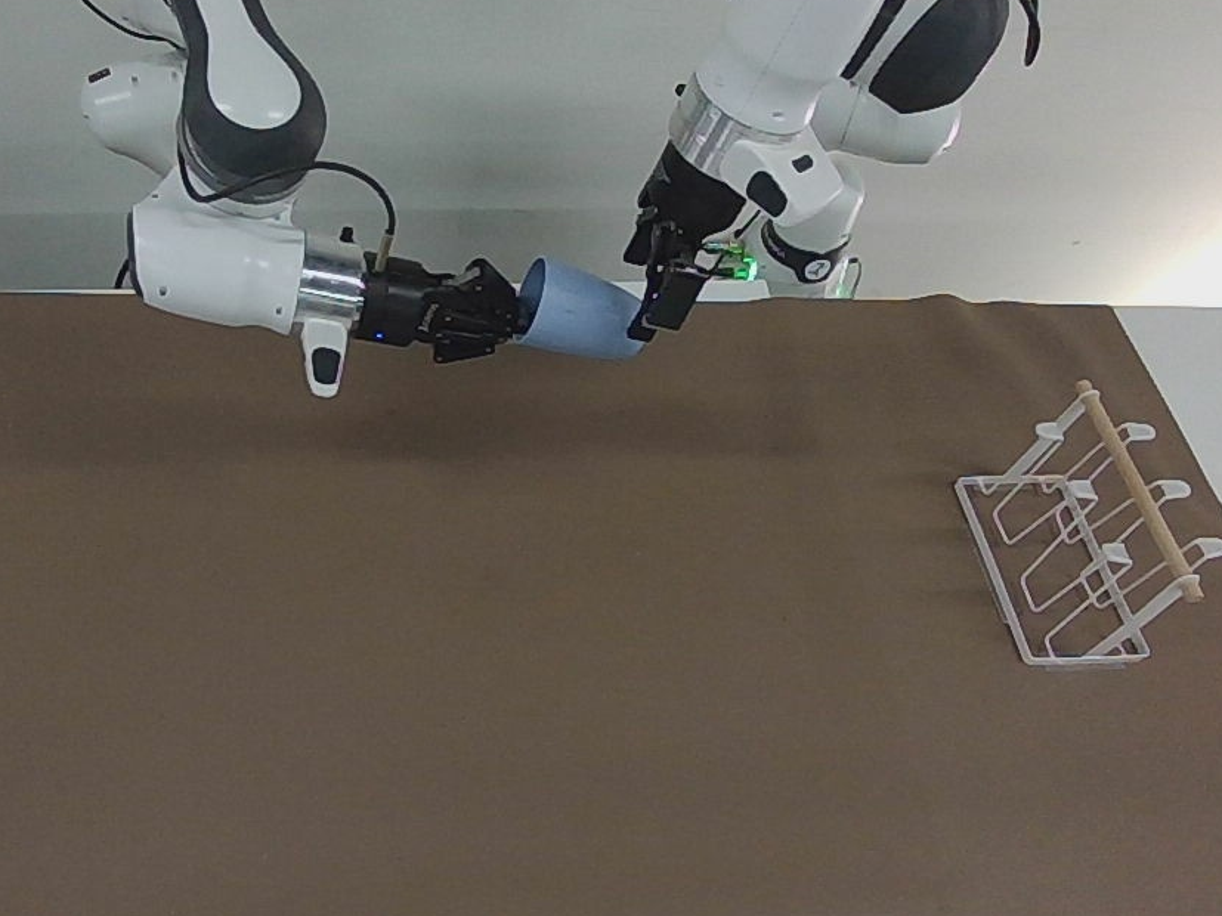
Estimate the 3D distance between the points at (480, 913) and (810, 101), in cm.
69.5
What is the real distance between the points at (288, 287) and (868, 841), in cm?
71.0
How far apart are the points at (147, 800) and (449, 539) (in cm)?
39.5
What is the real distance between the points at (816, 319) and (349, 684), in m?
0.77
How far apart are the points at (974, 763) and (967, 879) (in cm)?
11.2
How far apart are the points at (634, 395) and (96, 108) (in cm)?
72.6
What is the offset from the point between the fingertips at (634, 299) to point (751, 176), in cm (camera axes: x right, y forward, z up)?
5.5, -18.1, 4.9
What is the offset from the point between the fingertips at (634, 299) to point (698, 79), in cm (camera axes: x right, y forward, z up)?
1.7, -18.9, 11.3
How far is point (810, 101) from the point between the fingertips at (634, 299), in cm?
24.1
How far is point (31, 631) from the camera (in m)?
0.94
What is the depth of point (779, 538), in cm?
102.7
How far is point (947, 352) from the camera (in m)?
1.19
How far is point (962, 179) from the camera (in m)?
1.86
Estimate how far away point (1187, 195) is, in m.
1.92
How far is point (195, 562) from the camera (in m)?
0.99
